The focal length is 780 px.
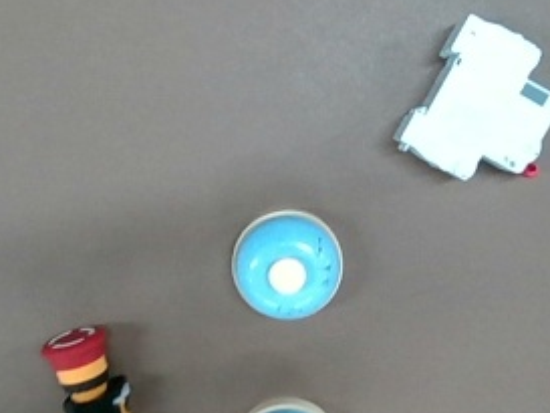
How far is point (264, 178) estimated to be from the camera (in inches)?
17.95

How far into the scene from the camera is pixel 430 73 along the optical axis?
447 mm

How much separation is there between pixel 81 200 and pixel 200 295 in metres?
0.089

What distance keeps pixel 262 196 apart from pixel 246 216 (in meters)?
0.015

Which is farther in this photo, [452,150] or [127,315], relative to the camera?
[127,315]

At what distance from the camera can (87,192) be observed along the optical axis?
1.504 ft

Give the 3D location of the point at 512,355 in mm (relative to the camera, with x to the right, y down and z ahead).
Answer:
(143, 90, 463)

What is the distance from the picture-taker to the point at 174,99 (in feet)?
1.483

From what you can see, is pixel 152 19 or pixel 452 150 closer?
pixel 452 150

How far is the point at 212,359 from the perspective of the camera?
468 millimetres

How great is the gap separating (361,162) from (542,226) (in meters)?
0.112

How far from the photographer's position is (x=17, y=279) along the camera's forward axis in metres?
0.464

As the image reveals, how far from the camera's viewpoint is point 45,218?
460 mm

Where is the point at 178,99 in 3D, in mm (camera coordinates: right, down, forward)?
(-55, -60, 452)

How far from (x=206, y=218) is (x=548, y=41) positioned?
216mm

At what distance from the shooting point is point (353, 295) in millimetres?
462

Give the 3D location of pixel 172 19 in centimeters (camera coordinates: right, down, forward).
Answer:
(-5.8, -10.4, 44.7)

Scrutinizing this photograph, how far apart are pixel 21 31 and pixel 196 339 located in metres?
0.203

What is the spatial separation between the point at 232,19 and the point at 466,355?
0.783 feet

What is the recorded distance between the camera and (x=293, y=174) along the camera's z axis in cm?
45.5
